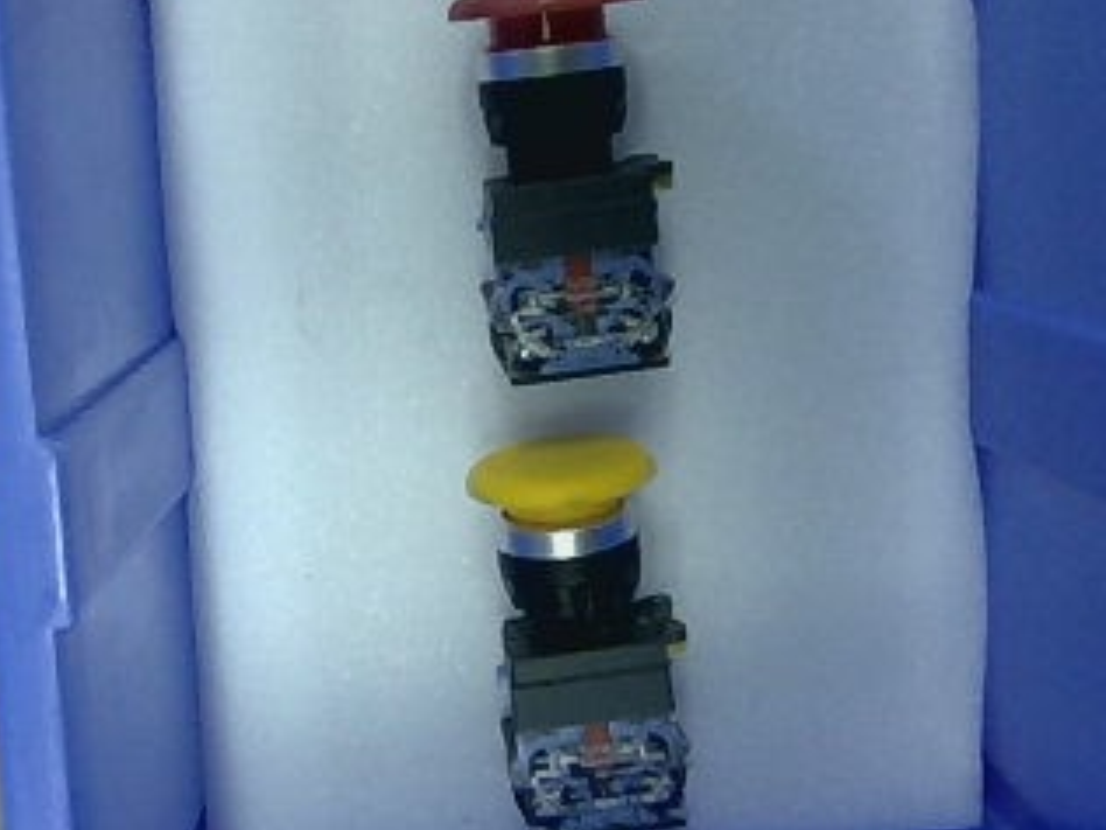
Seen from the camera, the yellow button at 551,485 lies at a depth of 32.8cm.
Along its longest axis, the yellow button at 551,485 measures 3.6cm.
